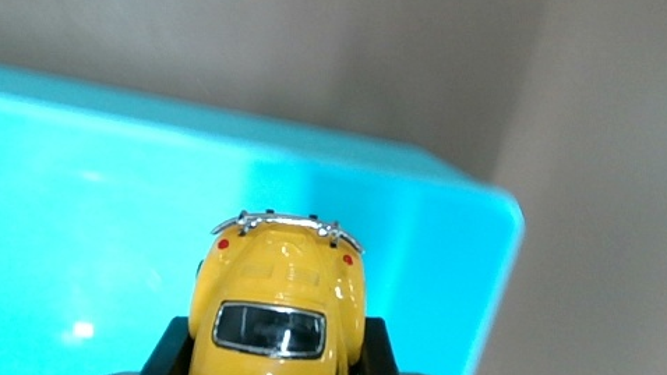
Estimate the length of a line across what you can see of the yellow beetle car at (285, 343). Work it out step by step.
True size: about 4.2 cm
Edges: (194, 339), (360, 348)
Apparent size = sqrt((360 - 194)^2 + (348 - 339)^2) = 166 px
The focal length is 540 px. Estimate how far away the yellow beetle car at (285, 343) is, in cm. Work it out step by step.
Depth = focal length * true size / apparent size = 540 * 4.2 / 166 = 13.7 cm
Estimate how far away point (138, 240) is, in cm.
32.0
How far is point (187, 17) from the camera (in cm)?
29.3
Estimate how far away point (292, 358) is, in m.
0.124
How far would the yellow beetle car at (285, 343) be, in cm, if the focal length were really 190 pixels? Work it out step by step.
Depth = focal length * true size / apparent size = 190 * 4.2 / 166 = 4.8 cm
